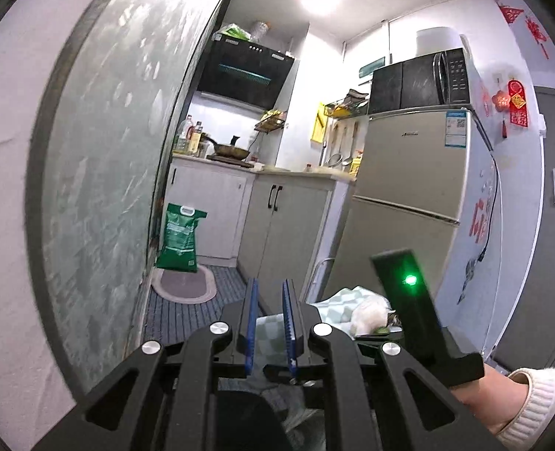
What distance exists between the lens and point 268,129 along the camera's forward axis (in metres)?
1.782

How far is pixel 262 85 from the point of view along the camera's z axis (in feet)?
5.676

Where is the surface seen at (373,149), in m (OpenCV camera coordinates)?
(0.326, -0.256, 0.683)

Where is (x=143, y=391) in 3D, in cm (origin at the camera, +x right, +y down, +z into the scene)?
(-3.7, 4.6, 4.2)

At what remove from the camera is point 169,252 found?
1.304 meters

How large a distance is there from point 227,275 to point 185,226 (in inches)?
17.44

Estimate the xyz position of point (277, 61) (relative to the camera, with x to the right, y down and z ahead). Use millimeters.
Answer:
(12, -1411, 1581)

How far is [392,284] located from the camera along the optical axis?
119 mm

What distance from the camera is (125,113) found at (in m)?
0.282

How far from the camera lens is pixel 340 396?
0.046 metres

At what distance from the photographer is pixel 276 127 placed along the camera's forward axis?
1.655m

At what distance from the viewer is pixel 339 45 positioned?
153.9 centimetres

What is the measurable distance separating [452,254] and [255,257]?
42.46 inches

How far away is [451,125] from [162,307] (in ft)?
4.218

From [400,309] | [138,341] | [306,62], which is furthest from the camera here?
[306,62]

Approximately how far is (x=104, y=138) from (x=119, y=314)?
1.397 feet

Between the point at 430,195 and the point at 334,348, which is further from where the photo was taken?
the point at 430,195

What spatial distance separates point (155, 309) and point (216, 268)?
2.321 feet

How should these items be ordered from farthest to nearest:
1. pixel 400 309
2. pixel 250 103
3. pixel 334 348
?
1. pixel 250 103
2. pixel 400 309
3. pixel 334 348

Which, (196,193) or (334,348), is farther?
(196,193)

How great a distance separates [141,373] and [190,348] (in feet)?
0.064

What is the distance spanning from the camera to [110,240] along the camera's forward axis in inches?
13.76

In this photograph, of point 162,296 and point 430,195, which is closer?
point 430,195
